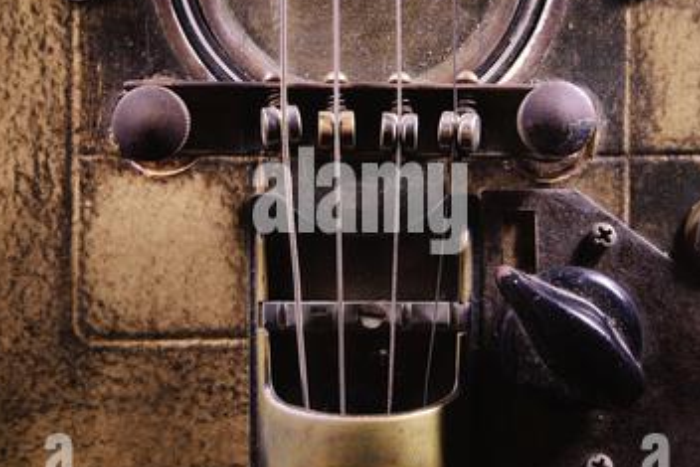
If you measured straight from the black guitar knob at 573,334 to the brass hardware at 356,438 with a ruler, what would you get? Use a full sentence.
The segment joining the black guitar knob at 573,334 and the brass hardware at 356,438 has a length of 4.2 centimetres.
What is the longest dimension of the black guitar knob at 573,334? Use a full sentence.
Physically, the black guitar knob at 573,334 is about 3.3 centimetres in length.
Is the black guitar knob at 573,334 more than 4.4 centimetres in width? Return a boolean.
false
